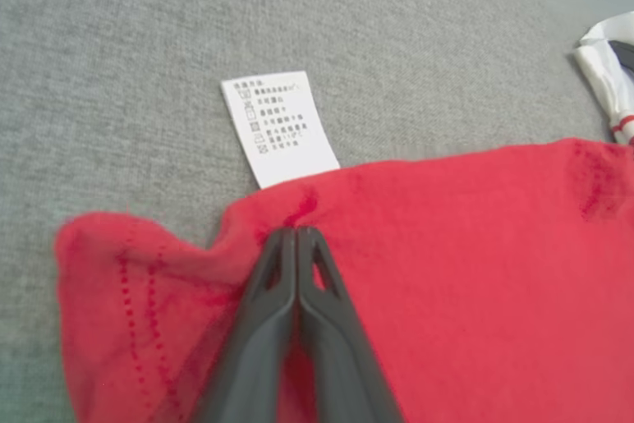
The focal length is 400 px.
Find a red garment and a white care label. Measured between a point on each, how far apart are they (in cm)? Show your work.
Red garment: pixel (552, 266), depth ≈ 14.5 cm
White care label: pixel (271, 106), depth ≈ 11.3 cm
Difference across the image ≈ 11.4 cm
Depth difference = 14.5 - 11.3 = 3.2 cm
Distance = sqrt(difference across the image^2 + depth difference^2) = sqrt(11.4^2 + 3.2^2) = 11.8 cm
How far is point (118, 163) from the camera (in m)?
0.090
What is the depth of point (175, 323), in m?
0.085
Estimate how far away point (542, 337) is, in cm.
13.1
